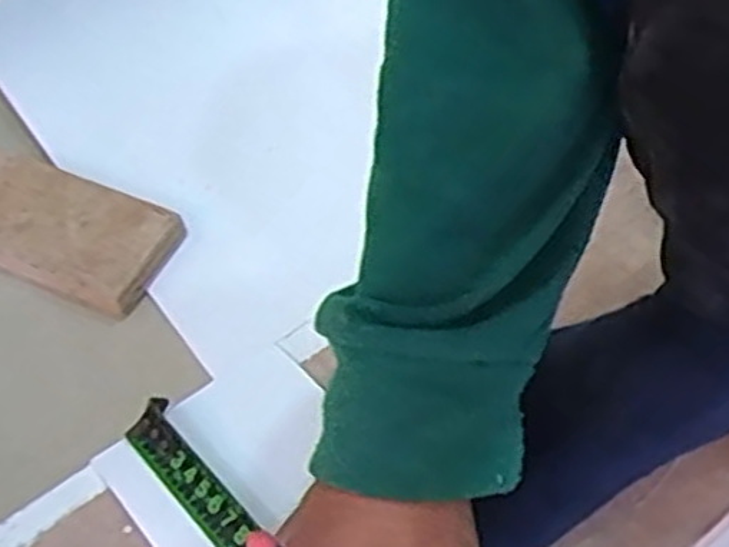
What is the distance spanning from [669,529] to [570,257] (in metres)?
0.150

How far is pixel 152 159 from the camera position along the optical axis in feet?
1.884

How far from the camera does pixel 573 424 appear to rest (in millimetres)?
382

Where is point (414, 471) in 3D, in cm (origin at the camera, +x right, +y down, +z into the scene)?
(1.6, 6.3, 30.7)

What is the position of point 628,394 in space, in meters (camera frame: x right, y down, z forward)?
(0.104, 0.048, 0.382)

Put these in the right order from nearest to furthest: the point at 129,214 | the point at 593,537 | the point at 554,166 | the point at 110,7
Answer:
the point at 554,166, the point at 593,537, the point at 129,214, the point at 110,7

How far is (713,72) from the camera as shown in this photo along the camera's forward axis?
24.1cm

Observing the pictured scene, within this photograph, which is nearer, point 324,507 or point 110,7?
point 324,507

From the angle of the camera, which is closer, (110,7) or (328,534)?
(328,534)

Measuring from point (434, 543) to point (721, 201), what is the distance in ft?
0.444

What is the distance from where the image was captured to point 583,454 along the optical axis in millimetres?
381

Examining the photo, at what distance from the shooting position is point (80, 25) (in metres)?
0.677

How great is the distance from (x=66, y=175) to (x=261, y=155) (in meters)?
0.114

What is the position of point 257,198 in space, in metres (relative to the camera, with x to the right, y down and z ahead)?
(-0.063, -0.044, 0.569)

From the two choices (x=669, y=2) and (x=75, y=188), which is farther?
(x=75, y=188)

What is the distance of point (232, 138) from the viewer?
595 millimetres

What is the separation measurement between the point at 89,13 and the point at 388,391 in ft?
1.607

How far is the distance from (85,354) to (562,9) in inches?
12.69

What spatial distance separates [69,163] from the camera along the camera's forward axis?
1.841ft

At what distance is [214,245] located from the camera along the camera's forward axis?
54.9 cm

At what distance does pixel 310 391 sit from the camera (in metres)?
0.471

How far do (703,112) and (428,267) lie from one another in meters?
0.098

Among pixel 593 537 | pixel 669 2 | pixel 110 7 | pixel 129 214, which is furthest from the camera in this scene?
pixel 110 7
